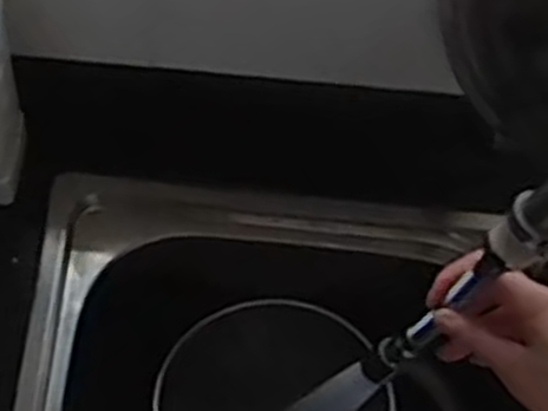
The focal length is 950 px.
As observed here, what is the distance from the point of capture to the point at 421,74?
0.759 m

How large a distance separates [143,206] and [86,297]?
94 mm

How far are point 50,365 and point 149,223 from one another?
157 millimetres

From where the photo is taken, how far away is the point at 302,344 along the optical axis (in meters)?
0.915

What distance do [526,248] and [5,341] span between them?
440mm

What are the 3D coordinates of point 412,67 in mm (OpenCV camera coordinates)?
(98, -100, 758)

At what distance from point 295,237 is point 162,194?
4.98 inches

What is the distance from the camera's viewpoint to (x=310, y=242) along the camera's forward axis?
2.836ft

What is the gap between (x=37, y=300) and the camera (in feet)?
2.545

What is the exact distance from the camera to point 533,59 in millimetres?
735

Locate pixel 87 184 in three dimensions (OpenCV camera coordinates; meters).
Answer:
(-0.160, -0.018, 0.808)

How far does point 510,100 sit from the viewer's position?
740 millimetres

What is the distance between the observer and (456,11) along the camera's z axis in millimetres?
711

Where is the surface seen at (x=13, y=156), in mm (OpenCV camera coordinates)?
(-213, -41, 760)

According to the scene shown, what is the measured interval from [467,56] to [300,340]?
0.318 m

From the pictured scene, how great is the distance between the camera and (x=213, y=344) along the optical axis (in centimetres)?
90.2

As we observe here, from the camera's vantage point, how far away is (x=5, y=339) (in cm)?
77.1
